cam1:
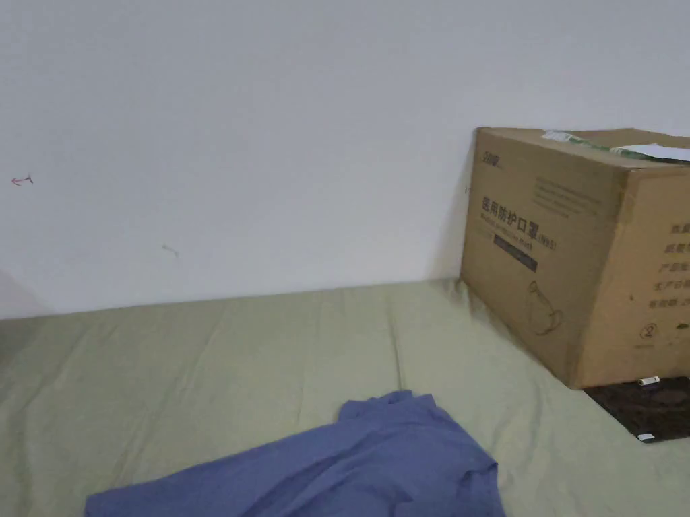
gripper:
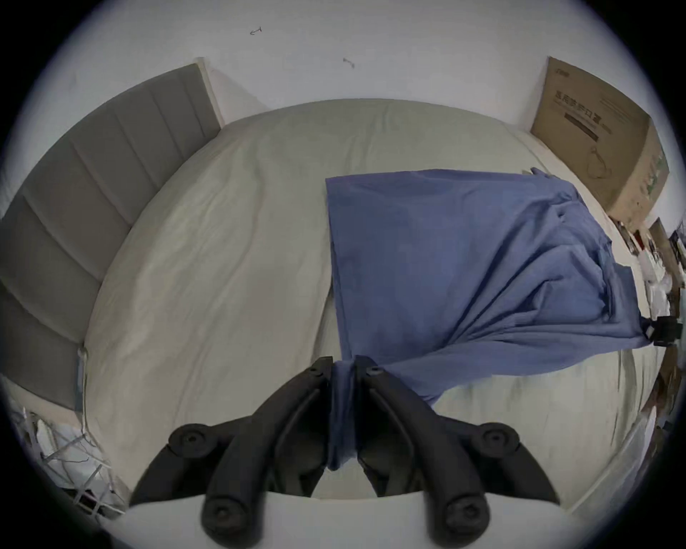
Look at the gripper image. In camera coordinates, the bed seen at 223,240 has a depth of 9 inches.
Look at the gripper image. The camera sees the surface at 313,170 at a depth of 12 inches.
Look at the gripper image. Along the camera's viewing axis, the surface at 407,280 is 7 inches out.
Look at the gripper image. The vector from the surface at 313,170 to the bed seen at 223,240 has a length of 7 inches.
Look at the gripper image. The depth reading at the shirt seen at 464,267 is 7 inches.
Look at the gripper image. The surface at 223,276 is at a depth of 8 inches.
